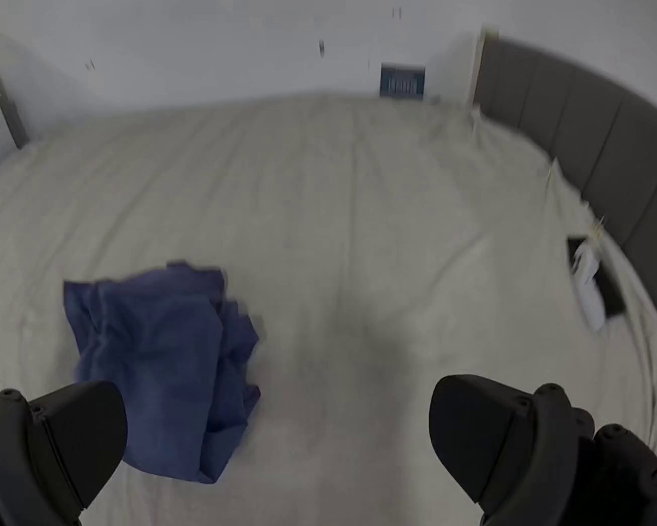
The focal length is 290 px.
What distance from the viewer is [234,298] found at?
1.071ft

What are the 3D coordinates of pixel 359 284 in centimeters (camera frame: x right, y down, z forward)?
(3.8, 2.7, 35.0)

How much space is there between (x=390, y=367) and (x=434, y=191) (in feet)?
1.066

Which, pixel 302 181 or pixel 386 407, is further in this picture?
pixel 302 181

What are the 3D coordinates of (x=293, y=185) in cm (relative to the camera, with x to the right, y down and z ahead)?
(-5.9, -13.5, 48.1)

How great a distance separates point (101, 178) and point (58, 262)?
269 mm

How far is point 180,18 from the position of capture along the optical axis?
671mm

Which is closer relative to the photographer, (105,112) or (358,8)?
(358,8)

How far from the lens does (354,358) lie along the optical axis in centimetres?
29.0

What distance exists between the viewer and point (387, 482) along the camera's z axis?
8.27 inches

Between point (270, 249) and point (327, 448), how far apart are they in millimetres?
253

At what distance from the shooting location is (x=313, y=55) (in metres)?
0.846

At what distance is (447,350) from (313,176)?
36.1cm

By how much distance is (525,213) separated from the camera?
0.442 m

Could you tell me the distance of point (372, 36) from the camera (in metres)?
0.801

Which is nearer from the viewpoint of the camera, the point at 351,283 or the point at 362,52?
the point at 351,283

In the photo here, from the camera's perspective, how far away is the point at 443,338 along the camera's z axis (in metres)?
0.306

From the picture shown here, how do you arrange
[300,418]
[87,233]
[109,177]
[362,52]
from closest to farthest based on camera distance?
[300,418], [87,233], [109,177], [362,52]

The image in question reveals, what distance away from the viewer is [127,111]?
90.1cm

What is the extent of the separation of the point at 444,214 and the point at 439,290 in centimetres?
15.3

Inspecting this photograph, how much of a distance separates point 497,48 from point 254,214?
95.0cm

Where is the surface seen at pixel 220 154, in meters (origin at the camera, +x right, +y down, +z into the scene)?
(-0.229, -0.236, 0.560)

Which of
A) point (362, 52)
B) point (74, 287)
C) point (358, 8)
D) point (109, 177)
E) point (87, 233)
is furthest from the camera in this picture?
point (362, 52)
